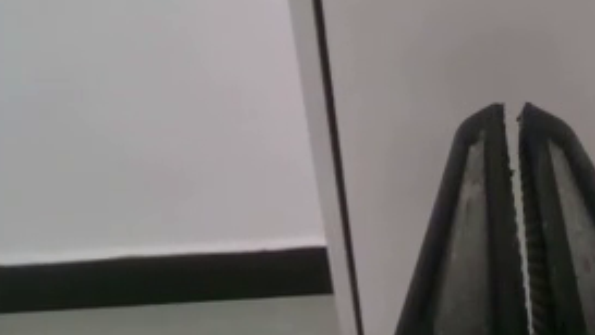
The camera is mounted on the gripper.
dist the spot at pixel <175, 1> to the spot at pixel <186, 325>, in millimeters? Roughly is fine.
I get 323 millimeters.
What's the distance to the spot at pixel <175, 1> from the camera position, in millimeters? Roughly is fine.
The camera is 538 millimeters from the spot at pixel <175, 1>.
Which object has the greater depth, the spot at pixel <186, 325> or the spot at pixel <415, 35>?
The spot at pixel <186, 325> is further away.
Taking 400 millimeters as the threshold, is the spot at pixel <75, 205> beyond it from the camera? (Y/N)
Y
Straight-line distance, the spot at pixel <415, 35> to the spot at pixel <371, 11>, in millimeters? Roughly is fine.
Just about 18 millimeters.
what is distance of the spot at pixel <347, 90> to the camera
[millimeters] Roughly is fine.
It's roughly 271 millimeters from the lens.
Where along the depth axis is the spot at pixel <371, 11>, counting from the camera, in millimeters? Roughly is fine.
Depth: 249 millimeters.
